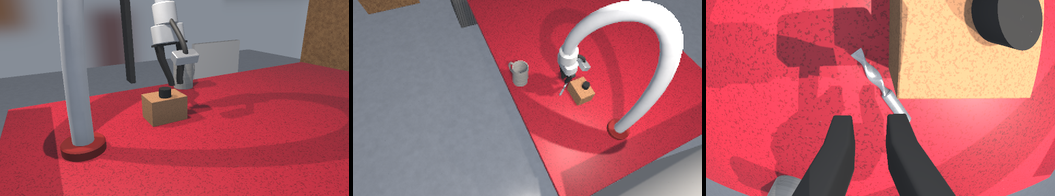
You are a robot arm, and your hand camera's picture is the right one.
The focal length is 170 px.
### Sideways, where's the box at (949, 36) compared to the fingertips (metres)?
Around 0.04 m to the right.

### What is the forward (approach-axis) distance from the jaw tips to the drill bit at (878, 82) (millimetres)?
About 61 mm.

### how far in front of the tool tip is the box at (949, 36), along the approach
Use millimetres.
About 13 mm, forward only.

